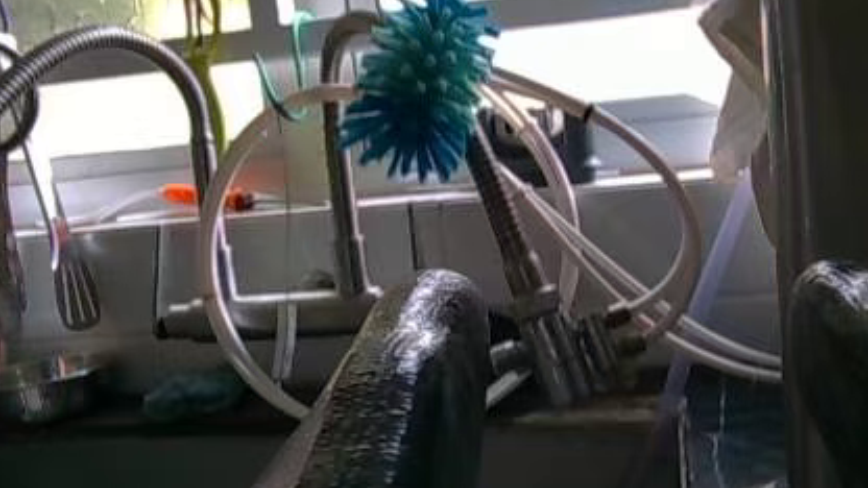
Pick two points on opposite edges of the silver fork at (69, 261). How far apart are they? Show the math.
Actual size ~ 13.2 cm
Endpoints: (47, 157), (84, 329)
Size in pixels = sqrt((84 - 47)**2 + (329 - 157)**2) = 176 px
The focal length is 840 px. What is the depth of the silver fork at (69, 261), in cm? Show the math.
Depth = focal length * actual size / size in pixels = 840 * 13.2 / 176 = 63.0 cm
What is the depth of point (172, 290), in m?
0.584
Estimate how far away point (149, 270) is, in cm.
60.2
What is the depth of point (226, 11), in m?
0.597
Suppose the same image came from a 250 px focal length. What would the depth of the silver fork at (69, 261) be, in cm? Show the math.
Depth = focal length * actual size / size in pixels = 250 * 13.2 / 176 = 18.8 cm
